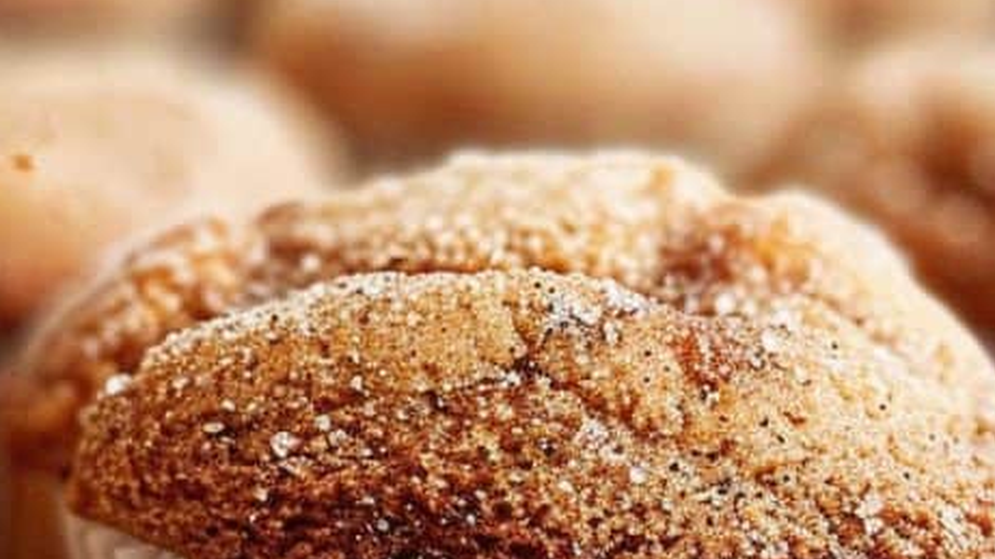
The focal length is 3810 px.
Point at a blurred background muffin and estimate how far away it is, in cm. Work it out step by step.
Position in the image: (532, 35)
Endpoints: (257, 18), (806, 55)
Size in pixels = sqrt((806 - 257)^2 + (55 - 18)^2) = 550 px
True size: about 6.9 cm
Depth = focal length * true size / size in pixels = 3810 * 6.9 / 550 = 47.8 cm
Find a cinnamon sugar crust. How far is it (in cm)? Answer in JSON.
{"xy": [544, 413], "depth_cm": 26.6}
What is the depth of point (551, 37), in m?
0.471
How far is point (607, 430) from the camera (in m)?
0.266
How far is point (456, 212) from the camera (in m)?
0.290
